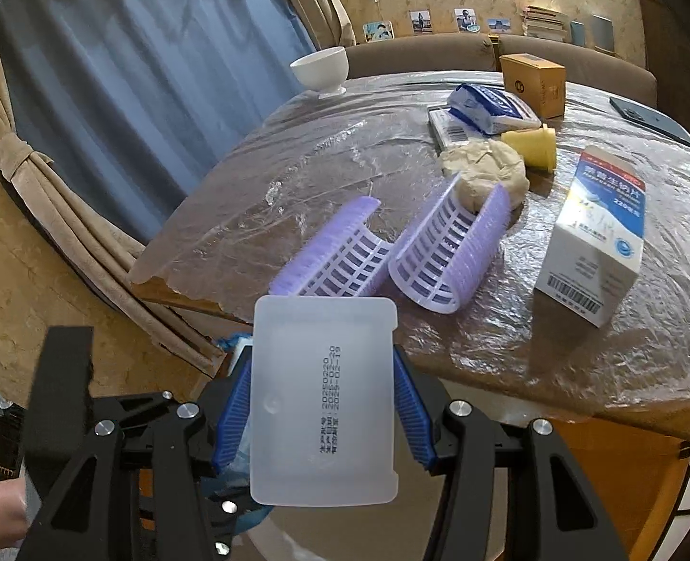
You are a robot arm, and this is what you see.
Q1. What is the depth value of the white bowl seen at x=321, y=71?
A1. around 31.7 cm

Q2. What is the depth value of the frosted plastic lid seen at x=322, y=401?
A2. around 9.7 cm

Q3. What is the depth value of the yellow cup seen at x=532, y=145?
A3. around 15.0 cm

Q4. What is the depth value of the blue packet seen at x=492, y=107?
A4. around 16.5 cm

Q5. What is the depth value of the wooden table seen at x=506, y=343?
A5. around 11.5 cm

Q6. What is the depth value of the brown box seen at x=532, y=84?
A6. around 18.0 cm

